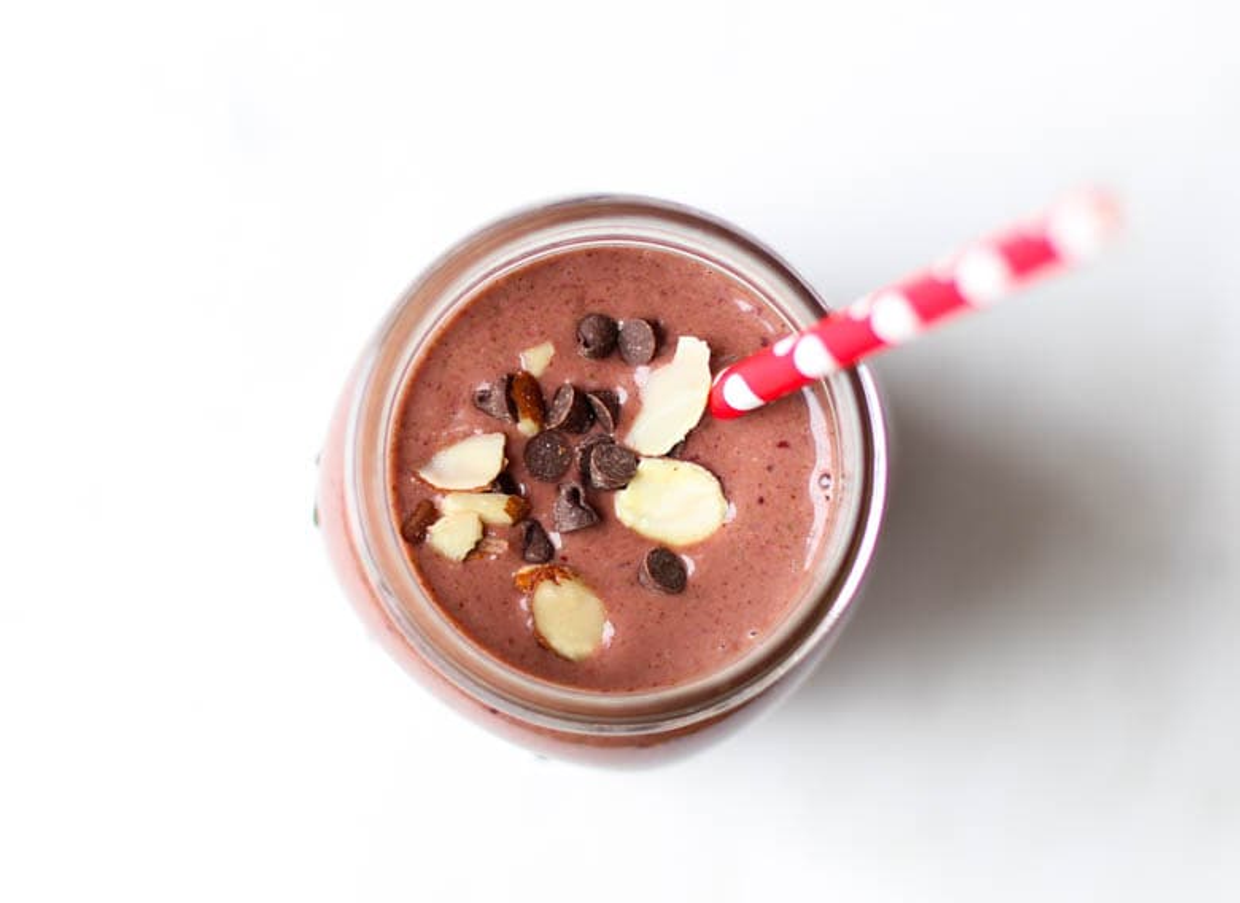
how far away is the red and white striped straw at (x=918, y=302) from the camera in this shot Roughly 234 mm from the viewpoint.
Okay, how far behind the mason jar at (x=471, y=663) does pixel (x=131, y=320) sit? Approximately 66 mm.
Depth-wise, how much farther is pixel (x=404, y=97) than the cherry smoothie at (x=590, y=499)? Pixel (x=404, y=97) sits 57 mm further back.
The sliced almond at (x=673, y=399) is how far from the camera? Approximately 297 mm.
